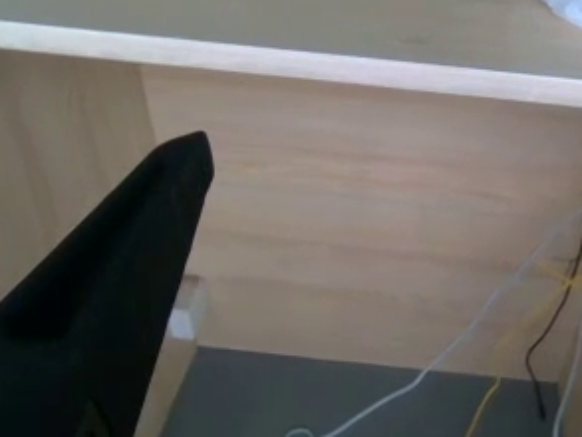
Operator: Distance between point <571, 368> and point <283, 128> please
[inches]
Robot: ~25.6 in
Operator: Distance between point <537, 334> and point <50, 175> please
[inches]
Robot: ~31.8 in
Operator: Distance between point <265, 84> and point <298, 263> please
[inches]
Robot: ~13.3 in
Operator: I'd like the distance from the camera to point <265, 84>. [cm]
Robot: Maybe 93.0 cm.
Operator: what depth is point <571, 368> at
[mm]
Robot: 1082 mm, roughly.
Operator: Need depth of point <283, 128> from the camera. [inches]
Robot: It's 38.0 in away.
